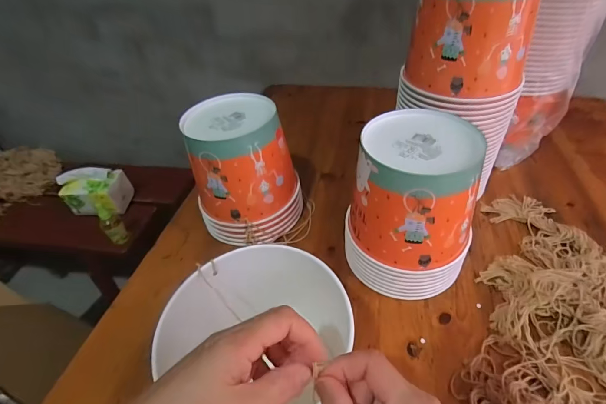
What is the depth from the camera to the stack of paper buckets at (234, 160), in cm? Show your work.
Edge pixels: (225, 94), (262, 243)
Real span across the view ≈ 23.0 cm
Span in the image = √((262 - 225)² + (243 - 94)²) = 154 px
Focal length ≈ 330 px
Depth = focal length × real span / span in the image = 330 × 23.0 / 154 = 49.3 cm
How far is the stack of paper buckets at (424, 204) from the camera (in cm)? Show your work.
Edge pixels: (414, 109), (414, 300)
Real span across the view ≈ 24.0 cm
Span in the image = 300 - 109 = 191 px
Depth = focal length × real span / span in the image = 330 × 24.0 / 191 = 41.5 cm
